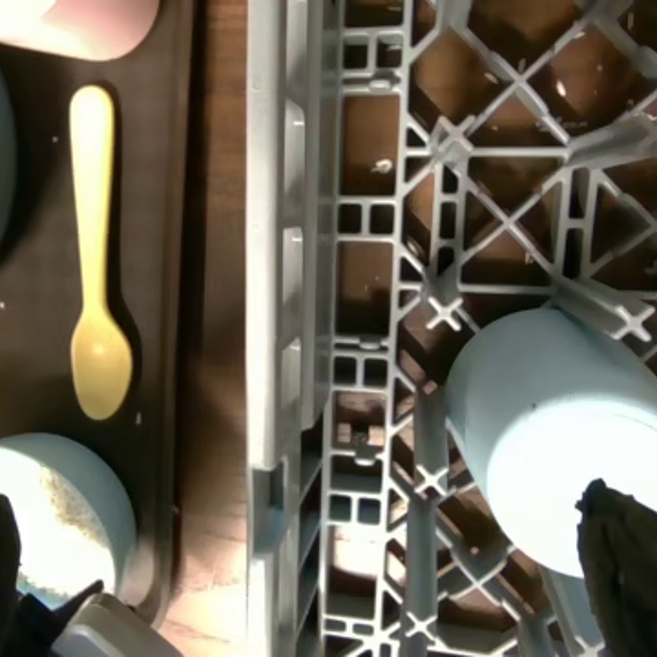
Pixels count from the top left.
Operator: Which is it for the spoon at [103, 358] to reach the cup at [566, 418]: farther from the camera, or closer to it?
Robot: Closer.
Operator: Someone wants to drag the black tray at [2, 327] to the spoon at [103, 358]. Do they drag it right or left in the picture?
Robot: Right.
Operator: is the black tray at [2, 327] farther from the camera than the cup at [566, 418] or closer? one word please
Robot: Farther.
